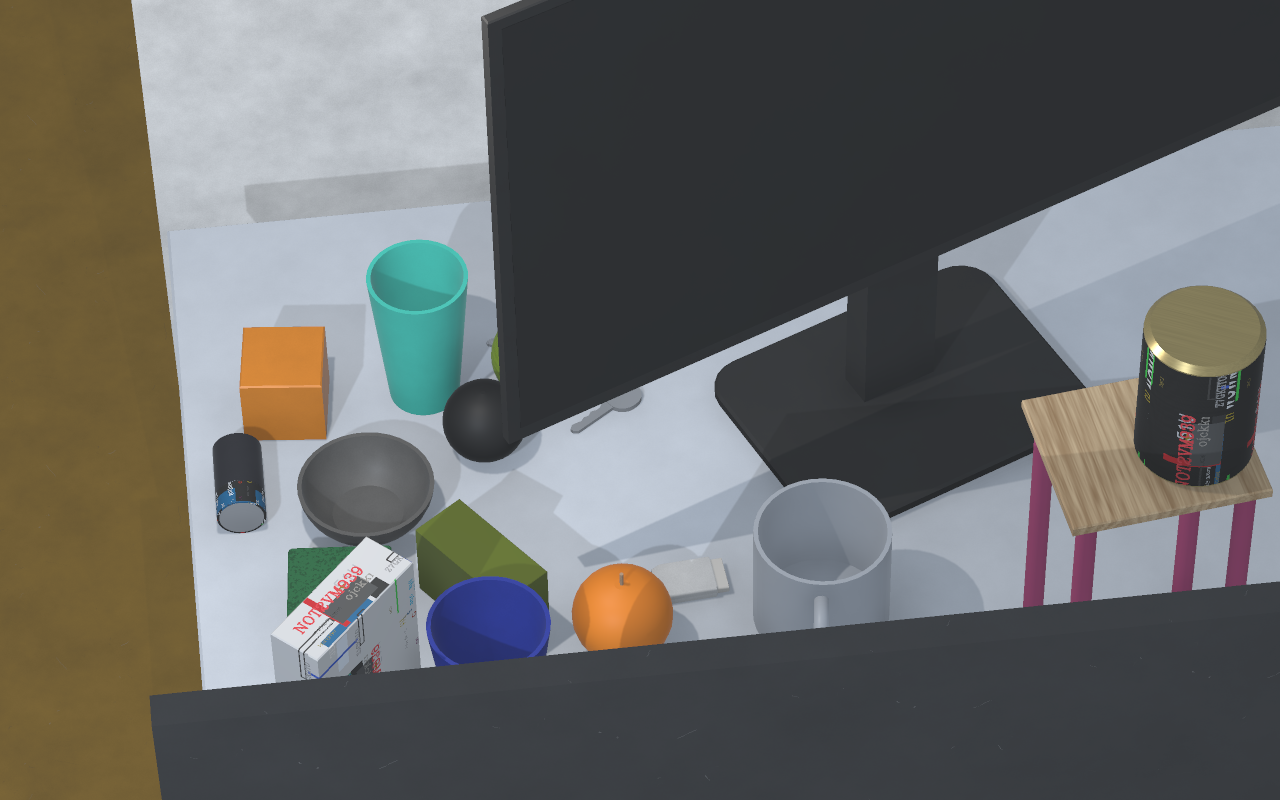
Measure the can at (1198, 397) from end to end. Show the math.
Actual size ≈ 12.6 cm
Opposite edges: (1190, 486), (1209, 286)
Size in pixels = √((1209 - 1190)² + (486 - 286)²) = 201 px
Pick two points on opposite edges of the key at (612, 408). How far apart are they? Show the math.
Actual size ≈ 5.3 cm
Opposite edges: (571, 426), (641, 396)
Size in pixels = √((641 - 571)² + (426 - 396)²) = 76 px
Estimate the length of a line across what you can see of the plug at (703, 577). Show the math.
Actual size ≈ 4.1 cm
Opposite edges: (664, 584), (725, 574)
Size in pixels = √((725 - 664)² + (584 - 574)²) = 62 px
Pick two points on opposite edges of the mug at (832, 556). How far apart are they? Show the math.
Actual size ≈ 8.9 cm
Opposite edges: (753, 556), (891, 556)
Size in pixels = 891 - 753 = 138 px
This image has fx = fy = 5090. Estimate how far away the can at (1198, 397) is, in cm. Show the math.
Distance from the camera = focal length × actual size / size in pixels = 5090 × 12.6 / 201 = 319.1 cm
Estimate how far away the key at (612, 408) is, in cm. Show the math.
Distance from the camera = focal length × actual size / size in pixels = 5090 × 5.3 / 76 = 355.0 cm
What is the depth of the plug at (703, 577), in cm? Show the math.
Distance from the camera = focal length × actual size / size in pixels = 5090 × 4.1 / 62 = 336.6 cm
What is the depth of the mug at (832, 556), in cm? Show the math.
Distance from the camera = focal length × actual size / size in pixels = 5090 × 8.9 / 138 = 328.3 cm
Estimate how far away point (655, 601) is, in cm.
328.6
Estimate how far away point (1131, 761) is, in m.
2.697
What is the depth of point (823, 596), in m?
3.263
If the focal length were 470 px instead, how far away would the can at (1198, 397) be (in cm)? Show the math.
Distance from the camera = focal length × actual size / size in pixels = 470 × 12.6 / 201 = 29.5 cm
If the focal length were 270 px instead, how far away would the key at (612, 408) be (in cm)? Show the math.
Distance from the camera = focal length × actual size / size in pixels = 270 × 5.3 / 76 = 18.8 cm
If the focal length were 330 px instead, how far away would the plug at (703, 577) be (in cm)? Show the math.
Distance from the camera = focal length × actual size / size in pixels = 330 × 4.1 / 62 = 21.8 cm
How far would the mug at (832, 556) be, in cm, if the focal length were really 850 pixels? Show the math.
Distance from the camera = focal length × actual size / size in pixels = 850 × 8.9 / 138 = 54.8 cm
